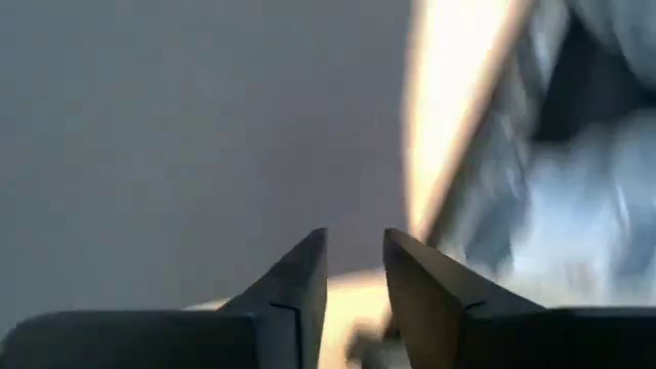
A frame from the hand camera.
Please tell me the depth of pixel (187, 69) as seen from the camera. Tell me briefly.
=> 0.180m from the camera.
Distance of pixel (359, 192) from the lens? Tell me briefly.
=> It's roughly 0.210m from the lens.
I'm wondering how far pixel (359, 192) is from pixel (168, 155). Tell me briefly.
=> That's roughly 0.115m.
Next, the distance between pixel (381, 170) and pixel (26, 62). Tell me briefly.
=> ~0.199m
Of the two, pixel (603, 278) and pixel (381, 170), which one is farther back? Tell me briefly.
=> Pixel (603, 278) is farther.
